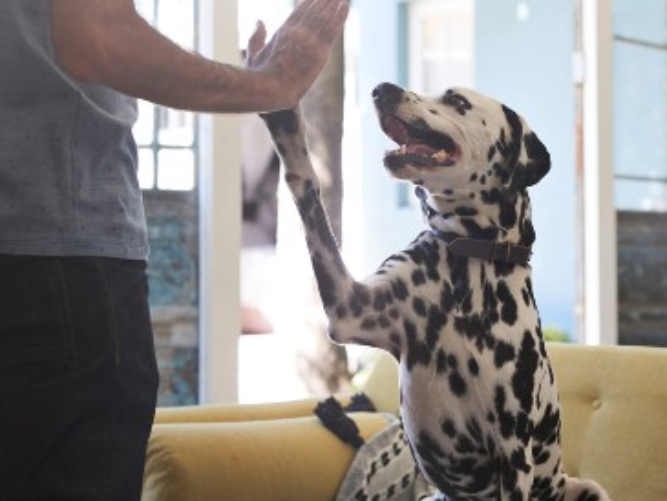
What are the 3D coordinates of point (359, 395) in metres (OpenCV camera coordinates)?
(0.07, 0.37, 3.06)

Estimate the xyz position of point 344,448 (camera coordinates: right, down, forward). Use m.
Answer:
(0.03, 0.46, 2.78)

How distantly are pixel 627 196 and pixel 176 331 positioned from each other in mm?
2075

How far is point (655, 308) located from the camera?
4768mm

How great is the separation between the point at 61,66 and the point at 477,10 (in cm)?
635

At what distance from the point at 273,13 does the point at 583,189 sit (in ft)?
8.44

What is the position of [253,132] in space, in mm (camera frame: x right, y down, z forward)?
(-332, -486, 4907)

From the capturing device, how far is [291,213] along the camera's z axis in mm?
6555

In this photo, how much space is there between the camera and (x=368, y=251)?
8018mm

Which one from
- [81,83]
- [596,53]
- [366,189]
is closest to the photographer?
[81,83]

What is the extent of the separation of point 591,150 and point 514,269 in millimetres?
2845

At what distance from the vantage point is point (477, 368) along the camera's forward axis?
66.2 inches

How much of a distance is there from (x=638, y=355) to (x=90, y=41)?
6.05ft

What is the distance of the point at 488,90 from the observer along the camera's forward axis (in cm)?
725

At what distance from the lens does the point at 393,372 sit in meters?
3.10

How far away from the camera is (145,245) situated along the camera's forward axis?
4.22ft

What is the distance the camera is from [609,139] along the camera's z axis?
4.51 meters

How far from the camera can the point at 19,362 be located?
1166 millimetres

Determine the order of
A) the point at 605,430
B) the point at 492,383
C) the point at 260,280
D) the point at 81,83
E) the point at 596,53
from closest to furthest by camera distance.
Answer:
the point at 81,83 → the point at 492,383 → the point at 605,430 → the point at 596,53 → the point at 260,280

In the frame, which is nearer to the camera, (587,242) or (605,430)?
(605,430)

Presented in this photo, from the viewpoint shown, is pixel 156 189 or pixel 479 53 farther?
pixel 479 53

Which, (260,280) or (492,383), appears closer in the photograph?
(492,383)

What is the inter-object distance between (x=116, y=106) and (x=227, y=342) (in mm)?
2158
